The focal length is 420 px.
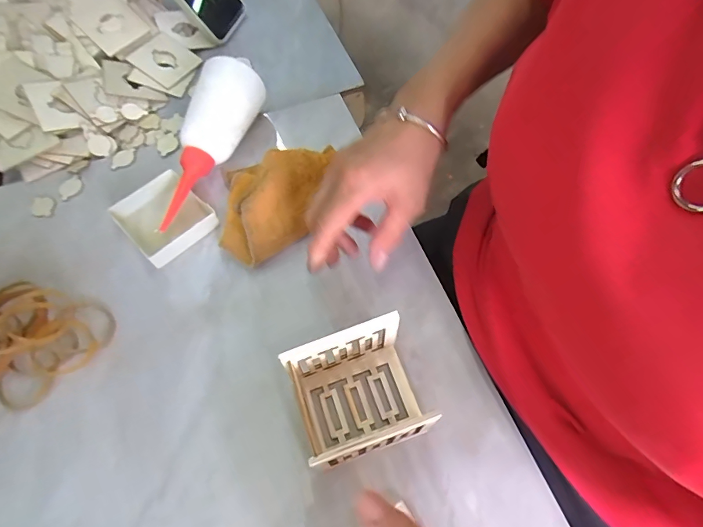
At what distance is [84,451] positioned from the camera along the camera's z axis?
0.30m

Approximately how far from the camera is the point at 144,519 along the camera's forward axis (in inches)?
11.17

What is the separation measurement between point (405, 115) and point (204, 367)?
0.24 m

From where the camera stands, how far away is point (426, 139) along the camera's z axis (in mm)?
291

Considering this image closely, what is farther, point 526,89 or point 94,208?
point 94,208

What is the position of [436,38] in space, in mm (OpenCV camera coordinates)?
(352, -930, 1756)

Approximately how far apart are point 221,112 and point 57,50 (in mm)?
253

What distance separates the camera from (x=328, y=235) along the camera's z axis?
11.99 inches

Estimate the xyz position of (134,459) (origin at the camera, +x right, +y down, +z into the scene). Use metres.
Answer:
(-0.154, 0.139, 0.301)

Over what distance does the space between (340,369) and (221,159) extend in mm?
241

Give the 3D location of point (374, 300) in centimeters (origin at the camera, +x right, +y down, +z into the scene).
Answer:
(2.0, 3.1, 35.3)

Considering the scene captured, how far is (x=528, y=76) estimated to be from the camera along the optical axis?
8.85 inches

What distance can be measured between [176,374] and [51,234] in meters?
0.20

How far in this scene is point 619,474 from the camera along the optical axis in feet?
0.85

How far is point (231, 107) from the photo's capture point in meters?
0.41

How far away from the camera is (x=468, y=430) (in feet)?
0.99

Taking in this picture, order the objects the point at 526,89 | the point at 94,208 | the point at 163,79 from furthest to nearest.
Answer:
the point at 163,79 > the point at 94,208 > the point at 526,89

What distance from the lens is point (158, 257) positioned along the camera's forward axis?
1.209 feet

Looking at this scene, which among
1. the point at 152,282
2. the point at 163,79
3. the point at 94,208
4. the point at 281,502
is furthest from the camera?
the point at 163,79

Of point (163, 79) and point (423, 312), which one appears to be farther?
point (163, 79)

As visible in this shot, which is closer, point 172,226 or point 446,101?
point 446,101

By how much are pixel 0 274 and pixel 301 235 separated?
10.81 inches

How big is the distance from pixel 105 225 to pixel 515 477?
0.42m
